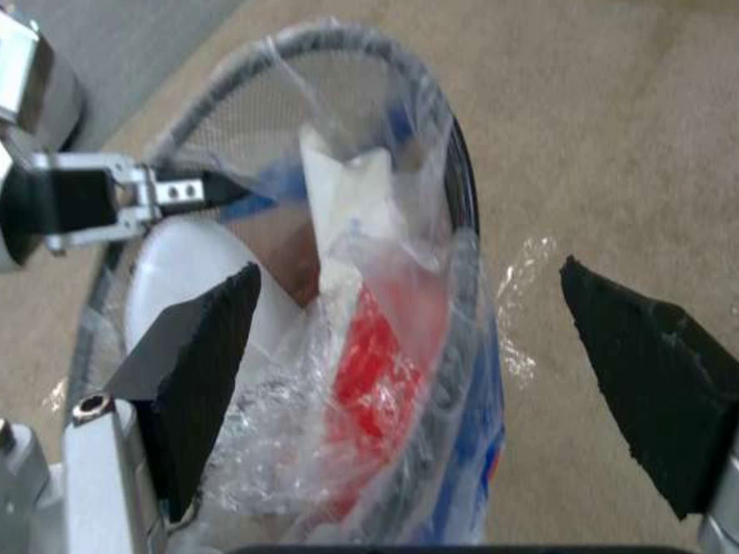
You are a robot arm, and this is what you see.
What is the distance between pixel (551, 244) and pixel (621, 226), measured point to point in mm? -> The distance is about 94 mm.
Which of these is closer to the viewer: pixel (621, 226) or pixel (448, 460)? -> That's pixel (448, 460).
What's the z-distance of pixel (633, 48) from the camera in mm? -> It's roughly 681 mm from the lens.
